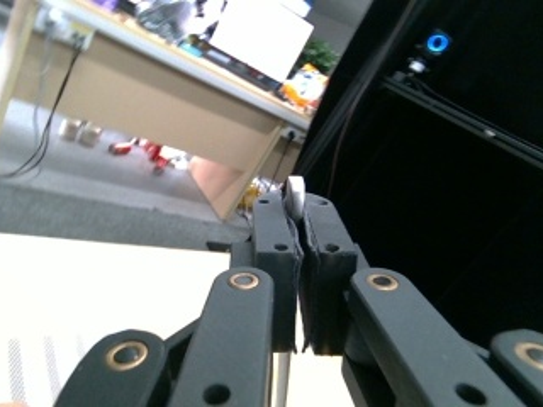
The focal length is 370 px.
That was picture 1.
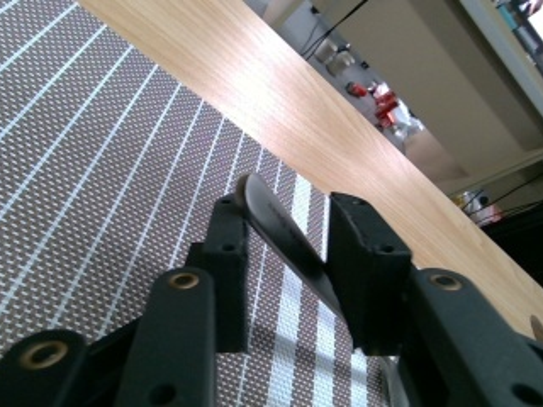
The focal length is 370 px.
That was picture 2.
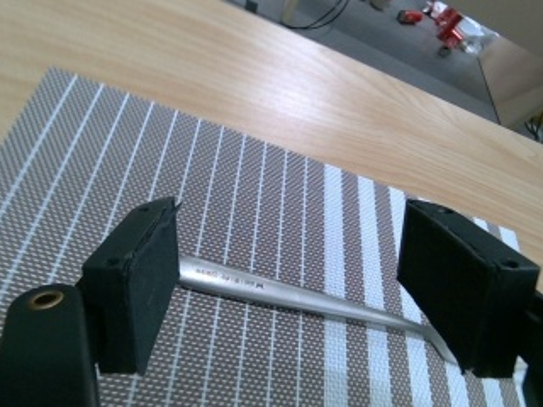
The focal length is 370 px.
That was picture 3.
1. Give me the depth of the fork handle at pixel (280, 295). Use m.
0.16
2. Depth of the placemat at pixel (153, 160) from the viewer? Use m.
0.17
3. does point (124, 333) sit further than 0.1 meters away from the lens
no
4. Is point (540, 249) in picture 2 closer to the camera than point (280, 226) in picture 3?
no
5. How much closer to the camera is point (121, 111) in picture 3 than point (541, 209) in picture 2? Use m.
1.15
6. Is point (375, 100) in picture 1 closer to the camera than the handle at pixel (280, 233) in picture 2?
no
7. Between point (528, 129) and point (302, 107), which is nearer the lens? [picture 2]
point (302, 107)
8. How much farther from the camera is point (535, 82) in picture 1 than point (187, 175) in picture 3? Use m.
1.00
